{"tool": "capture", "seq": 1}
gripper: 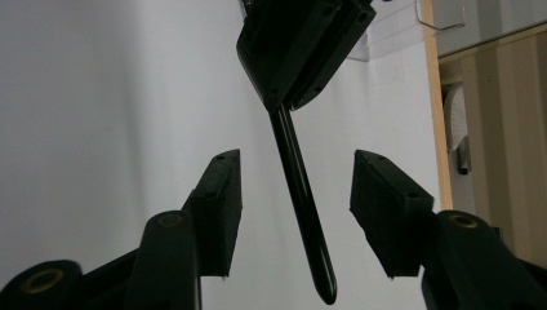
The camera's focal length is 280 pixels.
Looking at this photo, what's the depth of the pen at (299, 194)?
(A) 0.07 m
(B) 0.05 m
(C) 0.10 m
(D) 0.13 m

C

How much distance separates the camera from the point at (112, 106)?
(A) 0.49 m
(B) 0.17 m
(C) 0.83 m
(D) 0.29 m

B

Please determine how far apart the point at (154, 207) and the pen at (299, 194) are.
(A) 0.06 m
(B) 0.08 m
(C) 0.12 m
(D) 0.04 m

C

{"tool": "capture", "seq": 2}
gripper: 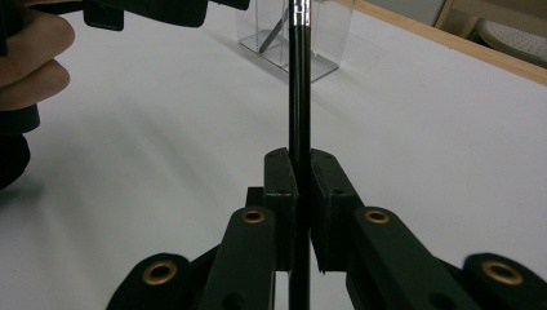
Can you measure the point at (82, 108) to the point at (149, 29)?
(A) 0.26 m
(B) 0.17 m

B

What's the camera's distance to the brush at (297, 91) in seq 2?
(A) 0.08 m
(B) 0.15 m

A

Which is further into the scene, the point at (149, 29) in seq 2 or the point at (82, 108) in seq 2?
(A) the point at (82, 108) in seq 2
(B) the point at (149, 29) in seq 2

B

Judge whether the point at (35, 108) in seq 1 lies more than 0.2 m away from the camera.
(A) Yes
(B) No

B

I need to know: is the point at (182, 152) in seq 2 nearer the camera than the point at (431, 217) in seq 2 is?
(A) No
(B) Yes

A

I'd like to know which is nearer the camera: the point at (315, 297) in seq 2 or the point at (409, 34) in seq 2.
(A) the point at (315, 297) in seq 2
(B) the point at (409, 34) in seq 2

A

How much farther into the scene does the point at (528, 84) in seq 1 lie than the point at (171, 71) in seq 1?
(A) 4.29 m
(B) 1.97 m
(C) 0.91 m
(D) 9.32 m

C

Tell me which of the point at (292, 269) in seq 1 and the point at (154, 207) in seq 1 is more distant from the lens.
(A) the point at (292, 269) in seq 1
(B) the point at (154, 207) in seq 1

A

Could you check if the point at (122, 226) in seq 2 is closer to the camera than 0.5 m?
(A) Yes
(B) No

A

